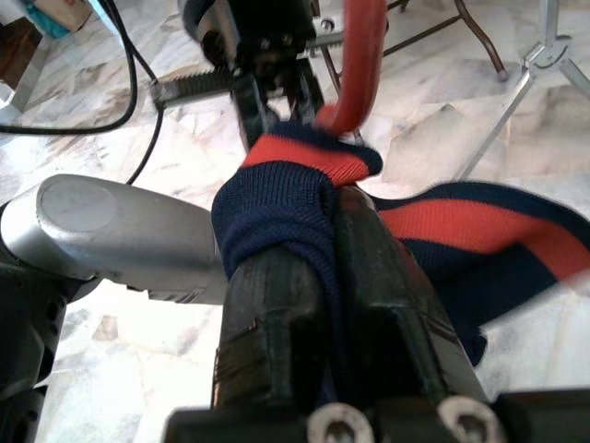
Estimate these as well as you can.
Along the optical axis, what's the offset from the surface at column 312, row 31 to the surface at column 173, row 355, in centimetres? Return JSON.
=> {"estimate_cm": 81.7}
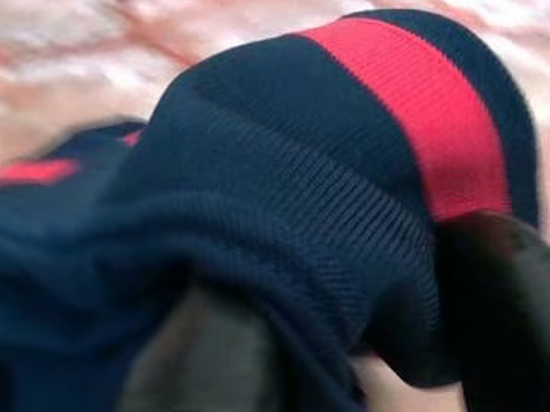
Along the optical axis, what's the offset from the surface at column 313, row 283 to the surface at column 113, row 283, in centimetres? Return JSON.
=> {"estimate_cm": 2.2}
